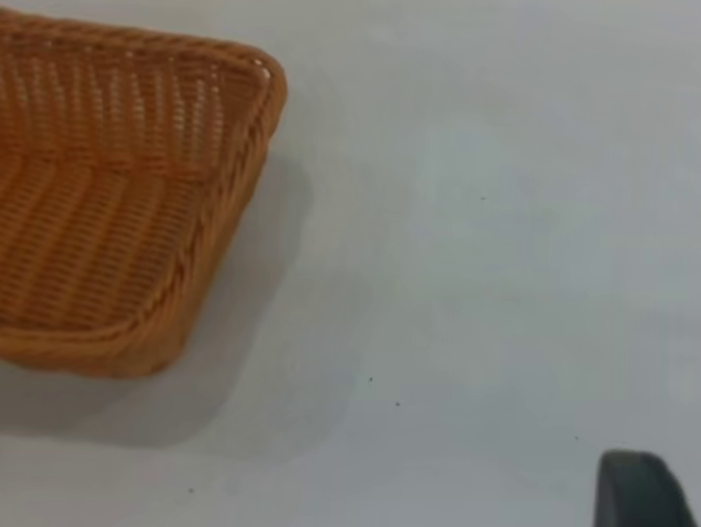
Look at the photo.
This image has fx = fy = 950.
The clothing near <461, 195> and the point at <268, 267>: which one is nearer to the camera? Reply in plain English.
The camera can't see the clothing from here.
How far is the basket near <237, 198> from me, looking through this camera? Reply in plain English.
Maybe 46 centimeters.
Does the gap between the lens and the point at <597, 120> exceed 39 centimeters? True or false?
True.
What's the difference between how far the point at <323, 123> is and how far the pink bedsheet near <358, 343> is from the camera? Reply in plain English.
There isn't a pink bedsheet in this view.
